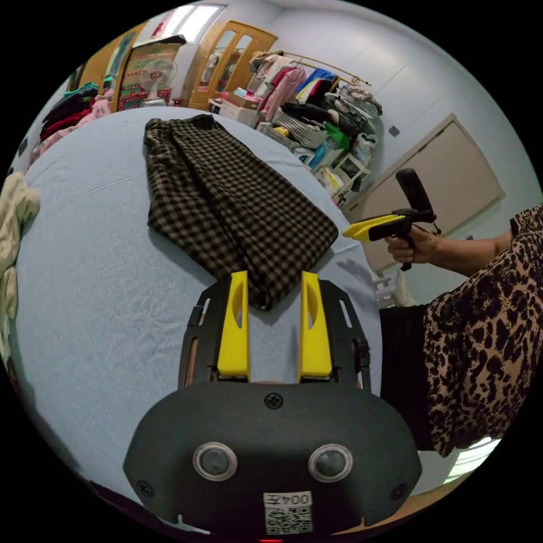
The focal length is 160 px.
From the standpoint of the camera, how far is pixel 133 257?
6.98 inches

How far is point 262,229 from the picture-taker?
27.2 cm

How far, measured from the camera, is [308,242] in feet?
0.996

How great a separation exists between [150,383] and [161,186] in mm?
284

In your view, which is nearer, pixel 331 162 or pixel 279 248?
pixel 279 248

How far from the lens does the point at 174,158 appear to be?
0.220 metres

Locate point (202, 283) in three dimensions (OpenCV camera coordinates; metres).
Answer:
(-0.100, 0.009, 0.214)

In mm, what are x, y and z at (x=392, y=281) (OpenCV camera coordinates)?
(1297, 46, 1450)

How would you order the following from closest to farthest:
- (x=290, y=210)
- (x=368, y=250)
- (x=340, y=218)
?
(x=290, y=210)
(x=340, y=218)
(x=368, y=250)

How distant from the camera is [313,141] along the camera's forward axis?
1210 millimetres

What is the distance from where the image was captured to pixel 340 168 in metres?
1.628

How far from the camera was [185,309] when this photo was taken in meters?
0.190

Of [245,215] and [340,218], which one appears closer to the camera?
[245,215]

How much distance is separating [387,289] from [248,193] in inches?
69.19

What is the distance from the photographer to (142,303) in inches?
6.51

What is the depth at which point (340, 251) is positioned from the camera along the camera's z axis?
398 mm

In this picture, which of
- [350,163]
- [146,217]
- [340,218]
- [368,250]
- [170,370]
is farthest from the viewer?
[368,250]

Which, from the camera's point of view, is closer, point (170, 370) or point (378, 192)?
point (170, 370)

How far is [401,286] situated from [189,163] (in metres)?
1.871

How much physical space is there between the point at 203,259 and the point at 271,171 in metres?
0.275

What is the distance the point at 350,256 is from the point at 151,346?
1.552 ft

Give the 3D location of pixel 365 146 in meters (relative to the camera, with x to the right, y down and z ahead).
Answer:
(1.050, -1.476, 1.264)

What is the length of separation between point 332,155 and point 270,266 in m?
2.010
